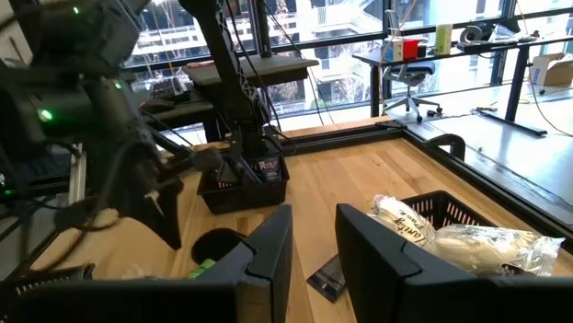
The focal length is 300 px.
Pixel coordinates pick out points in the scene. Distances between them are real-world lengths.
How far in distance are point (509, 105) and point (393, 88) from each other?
1162 millimetres

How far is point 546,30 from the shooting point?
3286 millimetres

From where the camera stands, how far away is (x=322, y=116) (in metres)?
3.56

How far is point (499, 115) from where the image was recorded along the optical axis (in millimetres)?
2935

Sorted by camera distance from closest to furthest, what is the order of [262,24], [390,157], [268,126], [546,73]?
[390,157], [268,126], [262,24], [546,73]

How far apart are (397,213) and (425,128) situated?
9.245ft

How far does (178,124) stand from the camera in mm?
997

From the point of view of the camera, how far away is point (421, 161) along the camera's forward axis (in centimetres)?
60.5

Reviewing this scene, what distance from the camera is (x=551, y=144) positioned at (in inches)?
90.50

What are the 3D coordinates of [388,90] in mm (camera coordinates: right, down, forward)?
(1201, -832, 3493)

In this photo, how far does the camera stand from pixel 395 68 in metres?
3.12

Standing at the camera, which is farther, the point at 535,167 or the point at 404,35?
the point at 404,35

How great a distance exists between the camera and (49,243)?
495 mm

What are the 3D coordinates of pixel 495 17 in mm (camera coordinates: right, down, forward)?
(2351, -1627, 3306)

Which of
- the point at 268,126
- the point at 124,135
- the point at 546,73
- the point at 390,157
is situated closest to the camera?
the point at 124,135

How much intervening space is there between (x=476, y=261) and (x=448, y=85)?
3.75m

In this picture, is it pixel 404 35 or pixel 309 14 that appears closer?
pixel 309 14

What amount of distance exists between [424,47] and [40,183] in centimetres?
238.7

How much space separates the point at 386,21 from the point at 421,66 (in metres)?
0.73

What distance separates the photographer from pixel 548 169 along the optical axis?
1.99 metres

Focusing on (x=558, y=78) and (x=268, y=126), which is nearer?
(x=268, y=126)

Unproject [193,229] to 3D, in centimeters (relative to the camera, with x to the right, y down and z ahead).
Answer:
(-15.1, 11.1, 48.6)

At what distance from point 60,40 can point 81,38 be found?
0.70 inches
